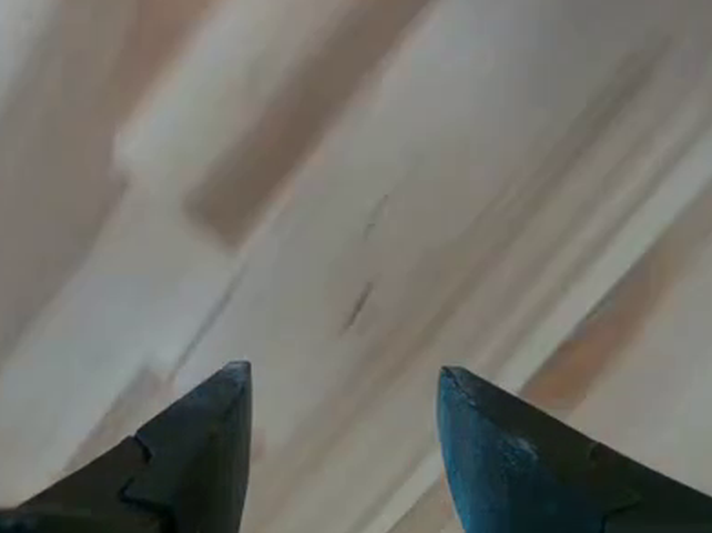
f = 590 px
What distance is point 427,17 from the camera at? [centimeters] 15.7 centimeters
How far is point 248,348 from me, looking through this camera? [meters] 0.164 meters
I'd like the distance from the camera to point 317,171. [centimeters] 16.0 centimeters
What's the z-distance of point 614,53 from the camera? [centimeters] 16.0 centimeters
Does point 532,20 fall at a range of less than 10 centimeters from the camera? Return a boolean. false
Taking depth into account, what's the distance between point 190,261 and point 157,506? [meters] 0.109 meters
